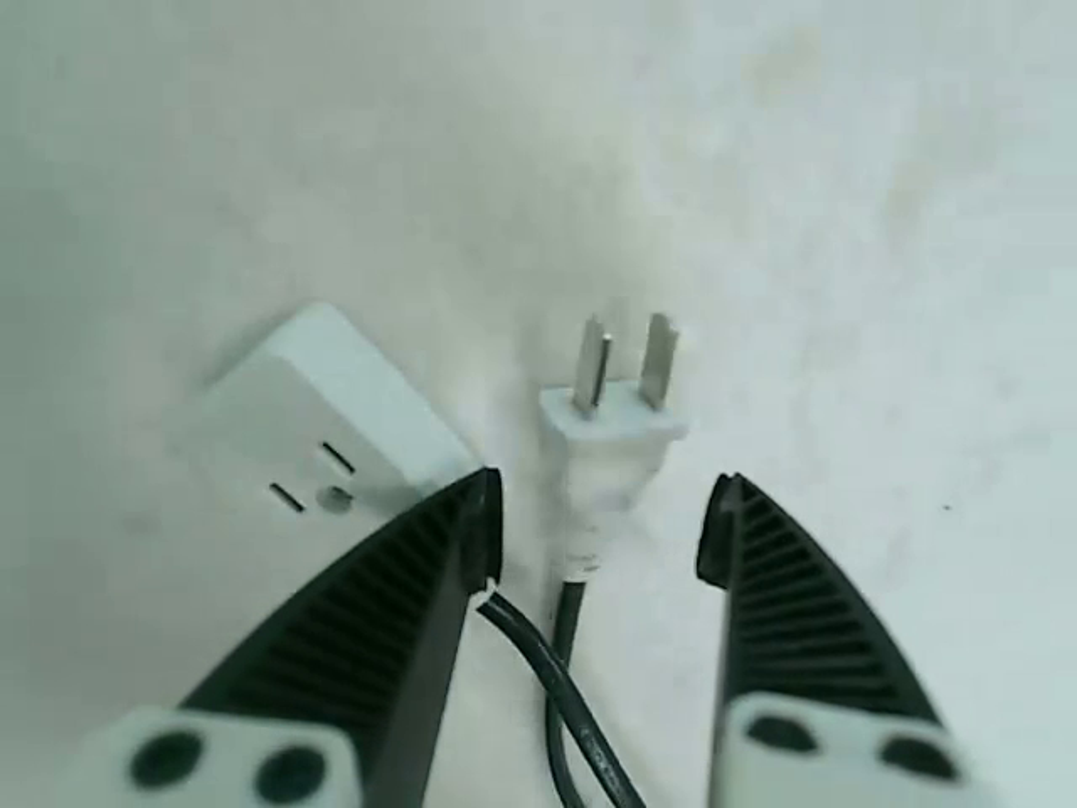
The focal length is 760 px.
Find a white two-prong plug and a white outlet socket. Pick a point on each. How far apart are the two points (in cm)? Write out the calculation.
White two-prong plug: at (615, 430), depth ≈ 13.0 cm
White outlet socket: at (315, 430), depth ≈ 13.2 cm
Difference in the image plane ≈ 5.2 cm
Depth difference = 13.2 - 13.0 = 0.2 cm
Straight-line distance = √(difference in the image plane² + depth difference²) = √(5.2² + 0.2²) = 5.2 cm
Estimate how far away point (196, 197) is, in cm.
11.9
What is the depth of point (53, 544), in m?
0.148
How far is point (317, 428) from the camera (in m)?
0.132
